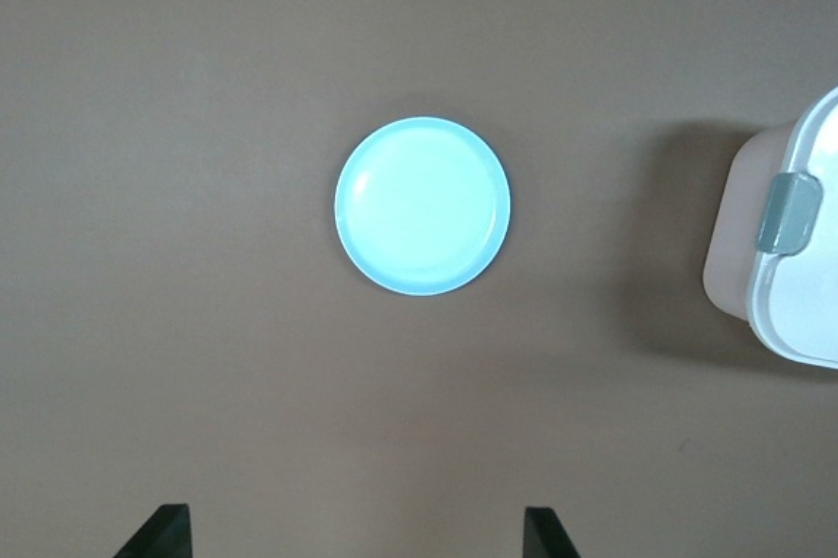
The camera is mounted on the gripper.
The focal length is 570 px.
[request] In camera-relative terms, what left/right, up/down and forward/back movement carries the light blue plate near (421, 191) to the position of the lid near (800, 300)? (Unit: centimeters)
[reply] Right: 31.1cm, down: 12.3cm and back: 13.6cm
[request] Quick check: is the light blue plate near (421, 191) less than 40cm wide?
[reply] Yes
